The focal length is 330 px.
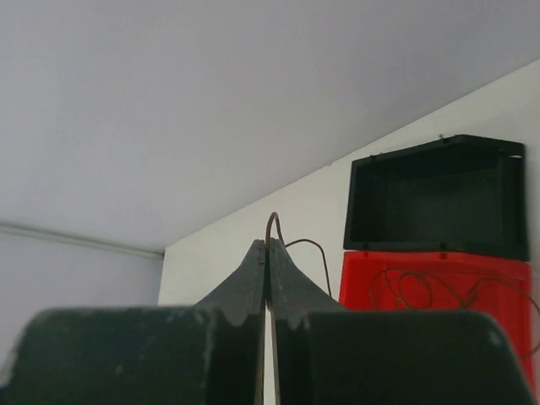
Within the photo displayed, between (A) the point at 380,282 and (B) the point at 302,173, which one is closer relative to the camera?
(A) the point at 380,282

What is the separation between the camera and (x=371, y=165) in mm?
421

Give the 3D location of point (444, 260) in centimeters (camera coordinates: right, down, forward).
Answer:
(16.7, 5.6, 31.2)

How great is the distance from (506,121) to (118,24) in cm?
44.1

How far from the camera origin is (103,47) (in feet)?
1.208

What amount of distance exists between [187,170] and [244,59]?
281 millimetres

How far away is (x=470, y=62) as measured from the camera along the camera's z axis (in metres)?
0.377

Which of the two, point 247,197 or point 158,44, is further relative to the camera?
point 247,197

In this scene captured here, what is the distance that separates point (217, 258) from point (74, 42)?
0.538 meters

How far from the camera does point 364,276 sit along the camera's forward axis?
0.413 metres

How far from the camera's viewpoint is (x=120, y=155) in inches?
22.39

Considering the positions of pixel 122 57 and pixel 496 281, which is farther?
pixel 122 57

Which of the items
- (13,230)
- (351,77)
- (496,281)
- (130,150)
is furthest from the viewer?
(13,230)

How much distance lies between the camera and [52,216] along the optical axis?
32.57 inches

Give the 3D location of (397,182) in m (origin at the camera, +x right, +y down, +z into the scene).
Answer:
(0.178, -0.028, 0.458)

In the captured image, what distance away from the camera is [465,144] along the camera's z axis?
337 mm

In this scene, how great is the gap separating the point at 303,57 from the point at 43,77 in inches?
12.65

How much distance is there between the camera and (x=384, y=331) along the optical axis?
32 mm

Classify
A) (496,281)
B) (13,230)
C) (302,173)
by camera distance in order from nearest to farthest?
(496,281), (302,173), (13,230)

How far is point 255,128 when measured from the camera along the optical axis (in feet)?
1.631

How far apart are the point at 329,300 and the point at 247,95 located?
0.392 m

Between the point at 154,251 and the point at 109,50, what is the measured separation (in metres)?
0.831

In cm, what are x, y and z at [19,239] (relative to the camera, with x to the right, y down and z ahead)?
(-67.6, 10.0, 88.0)
